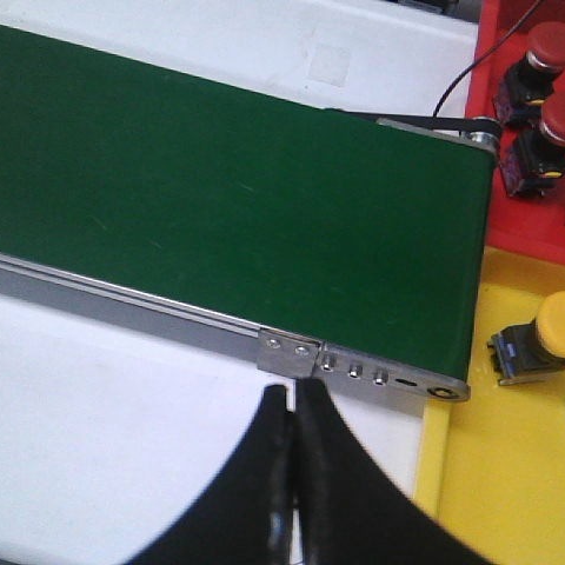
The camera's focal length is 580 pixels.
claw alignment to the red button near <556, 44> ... right: 175 millimetres, then up: 75 millimetres
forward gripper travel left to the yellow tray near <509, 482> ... 181 millimetres
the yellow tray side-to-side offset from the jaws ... right: 125 millimetres
